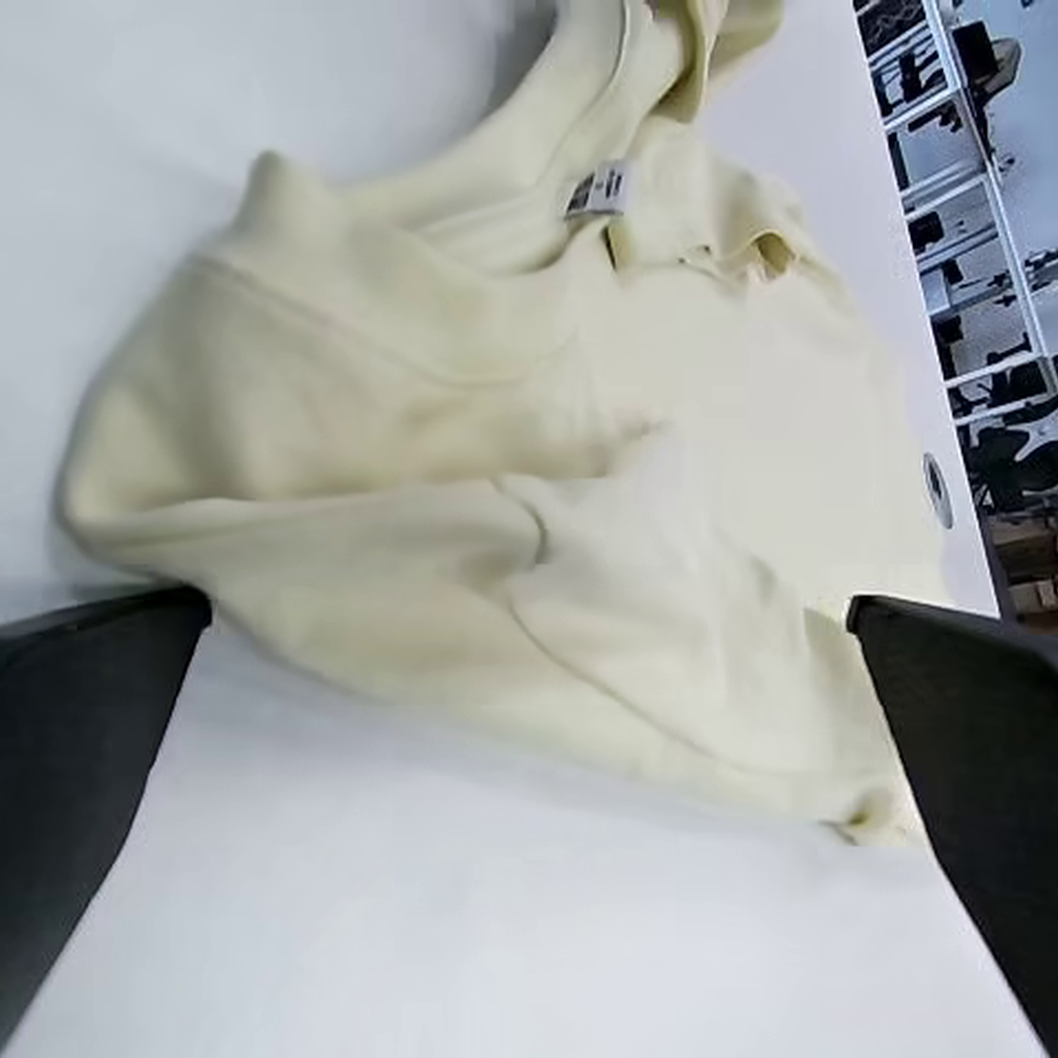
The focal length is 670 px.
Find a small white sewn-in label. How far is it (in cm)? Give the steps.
Position in the image: (602, 192)
Endpoints: (576, 190), (629, 186)
Apparent size = sqrt((629 - 576)^2 + (190 - 186)^2) = 53 px
True size: about 1.5 cm
Depth = focal length * true size / apparent size = 670 * 1.5 / 53 = 19.0 cm
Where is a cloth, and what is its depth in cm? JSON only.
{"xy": [311, 441], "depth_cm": 11.1}
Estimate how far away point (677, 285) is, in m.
0.235
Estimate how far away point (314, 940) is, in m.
0.105
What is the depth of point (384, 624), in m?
0.109
